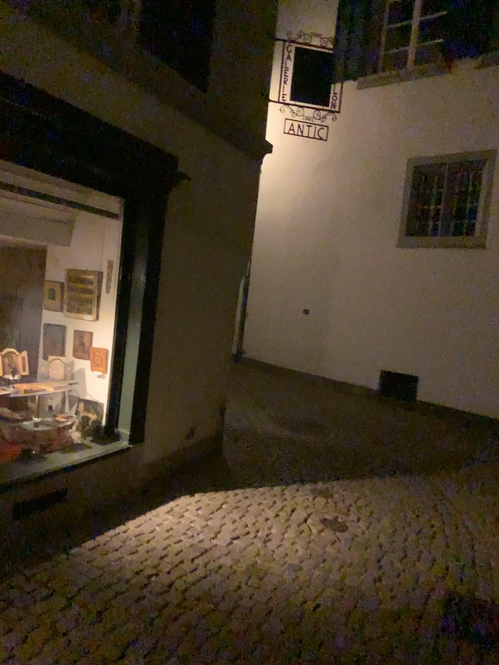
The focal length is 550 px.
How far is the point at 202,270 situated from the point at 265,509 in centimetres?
196

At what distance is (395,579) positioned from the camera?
3.33 meters

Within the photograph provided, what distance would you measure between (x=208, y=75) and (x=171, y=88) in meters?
0.56

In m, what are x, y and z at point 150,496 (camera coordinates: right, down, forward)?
(-0.71, 1.24, 4.02)

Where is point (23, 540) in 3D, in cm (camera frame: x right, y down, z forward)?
(-123, 117, 302)

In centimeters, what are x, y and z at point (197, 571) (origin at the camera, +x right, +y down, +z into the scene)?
(-28, 137, 308)

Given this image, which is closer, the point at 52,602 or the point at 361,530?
the point at 52,602

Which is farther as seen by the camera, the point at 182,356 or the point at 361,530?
the point at 182,356

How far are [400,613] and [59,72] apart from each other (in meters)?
3.44

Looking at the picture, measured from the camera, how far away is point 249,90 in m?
4.80

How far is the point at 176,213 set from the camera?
166 inches

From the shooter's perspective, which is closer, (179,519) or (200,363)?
(179,519)

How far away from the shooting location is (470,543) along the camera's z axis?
13.2ft

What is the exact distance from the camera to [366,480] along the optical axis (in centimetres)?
497

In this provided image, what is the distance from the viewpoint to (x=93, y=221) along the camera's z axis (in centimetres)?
399

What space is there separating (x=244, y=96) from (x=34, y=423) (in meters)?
3.17

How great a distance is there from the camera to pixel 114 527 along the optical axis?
11.4ft

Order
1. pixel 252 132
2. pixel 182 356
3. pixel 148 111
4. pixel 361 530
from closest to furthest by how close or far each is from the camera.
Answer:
pixel 148 111, pixel 361 530, pixel 182 356, pixel 252 132

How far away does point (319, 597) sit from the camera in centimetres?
300

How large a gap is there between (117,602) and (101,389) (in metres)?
1.58

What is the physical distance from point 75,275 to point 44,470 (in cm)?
151

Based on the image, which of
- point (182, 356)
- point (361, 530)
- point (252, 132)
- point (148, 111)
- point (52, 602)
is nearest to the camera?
point (52, 602)

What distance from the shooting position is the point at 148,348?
3.99 m
